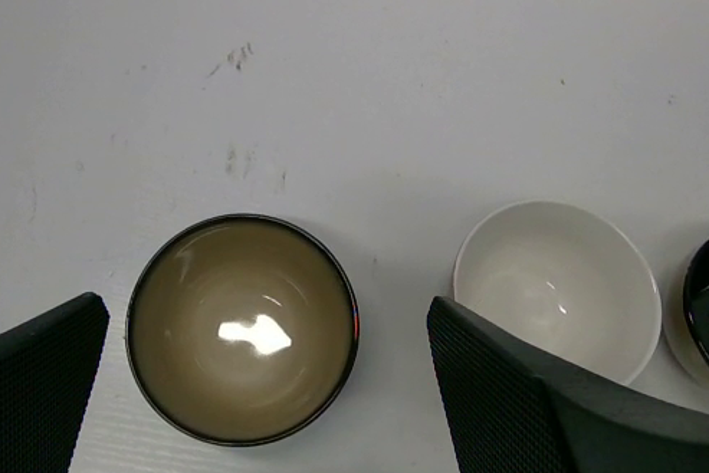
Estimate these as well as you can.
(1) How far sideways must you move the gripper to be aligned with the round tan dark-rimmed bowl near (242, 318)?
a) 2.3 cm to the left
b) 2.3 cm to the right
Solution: a)
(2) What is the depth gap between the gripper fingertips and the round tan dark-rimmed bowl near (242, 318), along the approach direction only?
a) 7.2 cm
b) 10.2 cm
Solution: b)
